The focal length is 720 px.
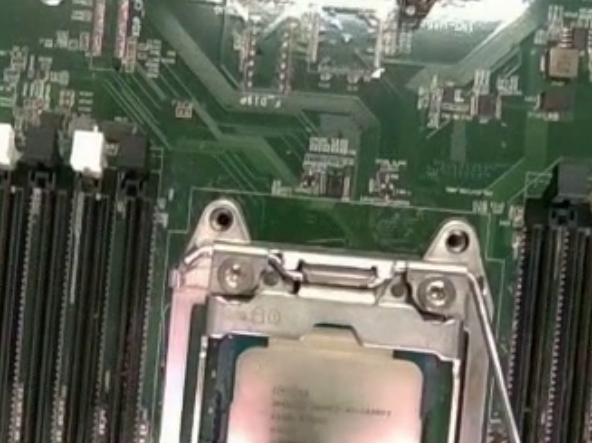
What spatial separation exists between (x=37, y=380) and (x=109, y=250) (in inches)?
1.40

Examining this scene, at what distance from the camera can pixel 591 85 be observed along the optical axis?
0.174m

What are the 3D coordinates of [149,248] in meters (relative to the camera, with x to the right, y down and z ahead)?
(-0.035, 0.006, 0.169)

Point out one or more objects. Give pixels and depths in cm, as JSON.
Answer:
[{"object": "cpu", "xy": [326, 414], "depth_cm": 16.4}]

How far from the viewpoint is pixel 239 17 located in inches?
6.76

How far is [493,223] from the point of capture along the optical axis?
17.3 centimetres

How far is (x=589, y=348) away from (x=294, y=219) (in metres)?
0.075

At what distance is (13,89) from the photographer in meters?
0.169

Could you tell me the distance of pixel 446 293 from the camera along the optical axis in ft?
0.546

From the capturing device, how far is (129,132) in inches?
6.66

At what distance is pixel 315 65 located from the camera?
17.2 cm

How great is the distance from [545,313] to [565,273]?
0.034ft

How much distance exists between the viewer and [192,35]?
0.562 ft

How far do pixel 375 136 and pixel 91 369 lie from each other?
0.087 meters

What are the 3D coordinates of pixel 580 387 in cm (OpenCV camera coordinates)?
(6.6, 3.9, 17.1)
